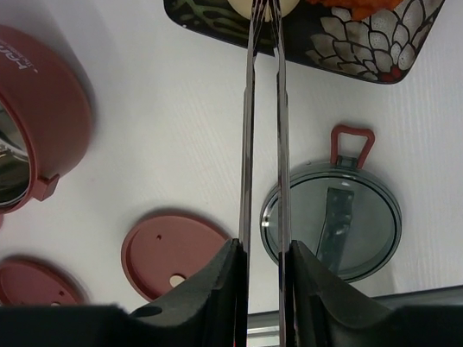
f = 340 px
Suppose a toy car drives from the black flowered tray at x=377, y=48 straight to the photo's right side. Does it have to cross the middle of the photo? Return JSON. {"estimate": "no"}
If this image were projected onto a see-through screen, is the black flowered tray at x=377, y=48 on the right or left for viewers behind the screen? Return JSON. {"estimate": "left"}
